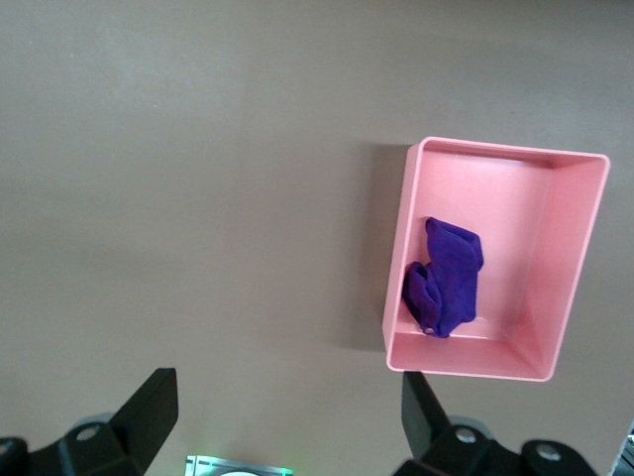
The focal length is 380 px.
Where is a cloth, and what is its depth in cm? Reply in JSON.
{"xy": [448, 278], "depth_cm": 55.6}
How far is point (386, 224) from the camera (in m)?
0.593
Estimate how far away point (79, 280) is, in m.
0.609
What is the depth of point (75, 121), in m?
0.551
